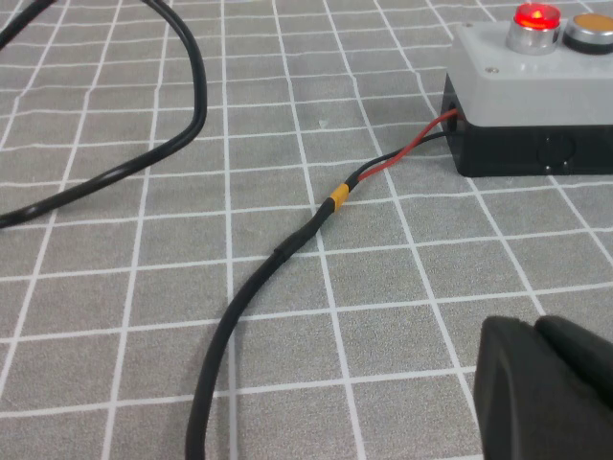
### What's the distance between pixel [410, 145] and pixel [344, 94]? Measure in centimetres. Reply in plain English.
The segment joining pixel [410, 145] and pixel [344, 94] has a length of 8.5 cm.

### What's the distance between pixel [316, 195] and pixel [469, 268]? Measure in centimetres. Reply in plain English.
The segment joining pixel [316, 195] and pixel [469, 268] has a length of 9.7 cm.

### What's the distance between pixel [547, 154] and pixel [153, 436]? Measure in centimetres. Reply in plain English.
The segment joining pixel [547, 154] and pixel [153, 436] has a length of 25.8 cm.

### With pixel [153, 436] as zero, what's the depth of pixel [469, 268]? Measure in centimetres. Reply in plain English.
Along the depth axis, pixel [469, 268] lies beyond pixel [153, 436] by 6.1 cm.

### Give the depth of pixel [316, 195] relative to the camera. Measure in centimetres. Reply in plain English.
Pixel [316, 195] is at a depth of 33.8 cm.

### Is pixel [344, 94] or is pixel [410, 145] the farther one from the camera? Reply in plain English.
Depth comparison of pixel [344, 94] and pixel [410, 145]: the farther is pixel [344, 94].

